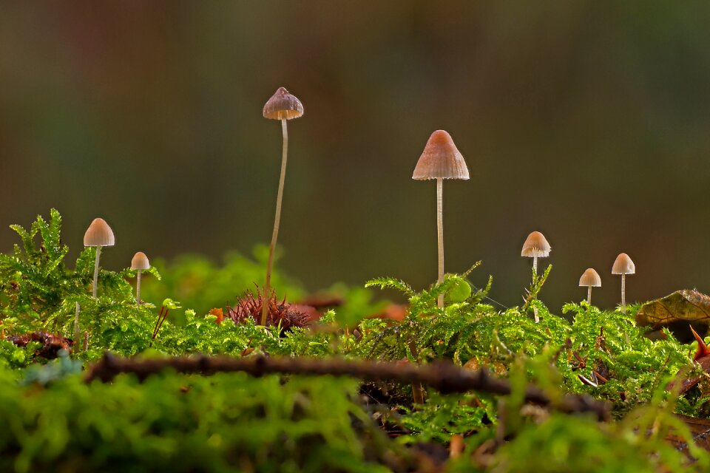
Of point x=173, y=339 and the conical cap located at x=441, y=160, which lies nearer to the camera? Answer: Point x=173, y=339.
Which one is less deep in the scene, point x=693, y=406 or the tiny mushroom located at x=283, y=114? Answer: Point x=693, y=406.
Can you tell how far the small white mushroom located at x=535, y=253 is from the camera, in centimetres? A rough figure will do. Spell it out. Answer: Twenty-three centimetres.
Any idea how far the tiny mushroom located at x=283, y=114 is from the small white mushroom located at x=535, y=253, in centimetres? A rough figure will do. Spell it out. Answer: Seven centimetres.
Verify: point x=454, y=333 has smaller depth from the camera than point x=51, y=261. Answer: Yes.
